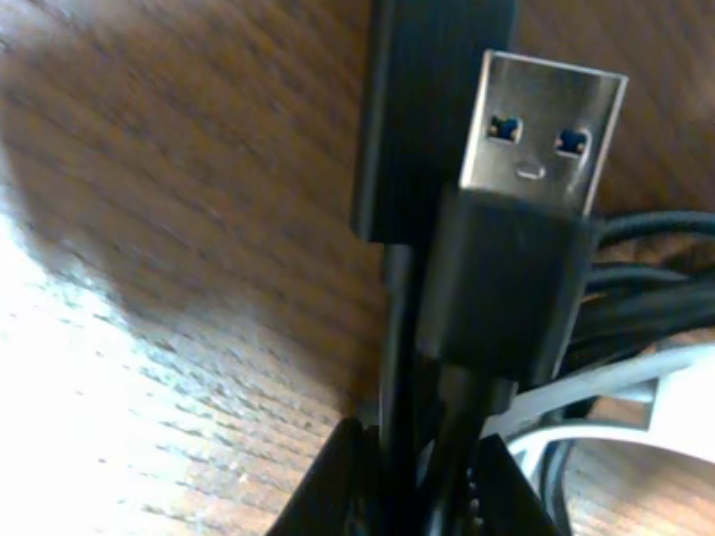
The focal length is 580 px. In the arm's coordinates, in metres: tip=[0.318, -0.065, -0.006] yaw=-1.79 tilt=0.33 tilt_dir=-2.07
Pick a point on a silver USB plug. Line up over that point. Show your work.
Silver USB plug: at (546, 111)
Where the gripper would land: (411, 453)
Error right in the picture ≈ 0.008 m
Error up in the picture ≈ 0.060 m
Picture right, in the arm's axes = (cos(yaw), sin(yaw)) = (cos(-1.79), sin(-1.79)) = (-0.217, -0.976)
Picture up, in the arm's axes = (-sin(yaw), cos(yaw)) = (0.976, -0.217)
Move = error right × picture right + error up × picture up = 0.008 × (-0.217, -0.976) + 0.060 × (0.976, -0.217) = (0.057, -0.021) m
New position = tip + move = (0.318, -0.065) + (0.057, -0.021) = (0.375, -0.086) m
Distance to move = √(0.057² + (-0.021)²) = 0.061 m
Already lined up (within 0.02 m)? 0.061 ≥ 0.02, so no
